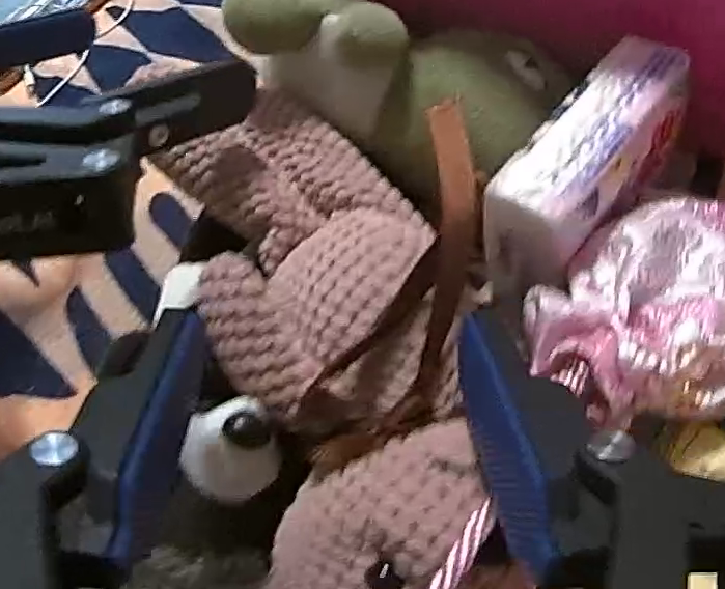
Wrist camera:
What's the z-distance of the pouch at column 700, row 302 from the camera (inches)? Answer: 5.2 inches
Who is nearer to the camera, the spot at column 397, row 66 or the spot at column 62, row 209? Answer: the spot at column 62, row 209
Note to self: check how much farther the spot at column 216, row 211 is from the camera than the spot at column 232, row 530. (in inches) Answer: 1.4 inches
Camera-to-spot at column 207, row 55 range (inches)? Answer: 12.2 inches
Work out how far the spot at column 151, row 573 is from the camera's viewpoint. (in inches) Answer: 4.9 inches
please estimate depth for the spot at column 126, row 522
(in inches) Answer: 2.9 inches
